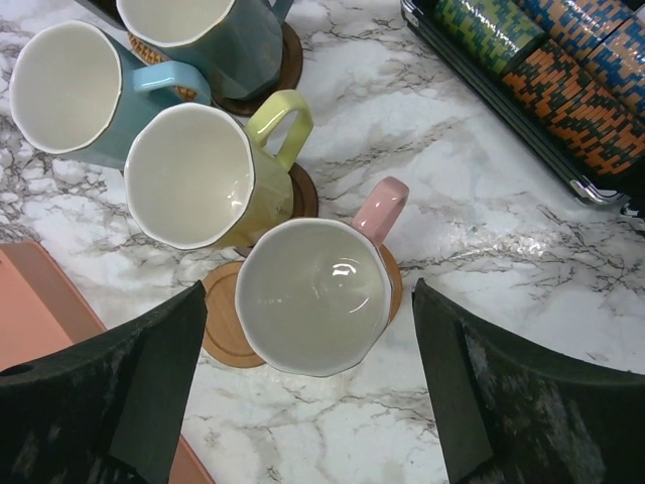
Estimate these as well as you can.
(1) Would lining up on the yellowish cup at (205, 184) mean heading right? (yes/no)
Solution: No.
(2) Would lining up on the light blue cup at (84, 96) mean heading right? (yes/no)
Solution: No.
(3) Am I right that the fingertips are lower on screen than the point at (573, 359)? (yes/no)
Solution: No.
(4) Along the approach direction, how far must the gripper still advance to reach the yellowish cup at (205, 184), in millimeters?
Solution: 116 mm more.
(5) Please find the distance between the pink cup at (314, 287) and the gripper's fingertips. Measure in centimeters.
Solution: About 16.9 cm.
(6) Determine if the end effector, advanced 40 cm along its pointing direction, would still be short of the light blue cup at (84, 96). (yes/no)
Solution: No.
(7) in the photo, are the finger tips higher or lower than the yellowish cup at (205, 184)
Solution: In the photo, the finger tips appear lower than the yellowish cup at (205, 184).
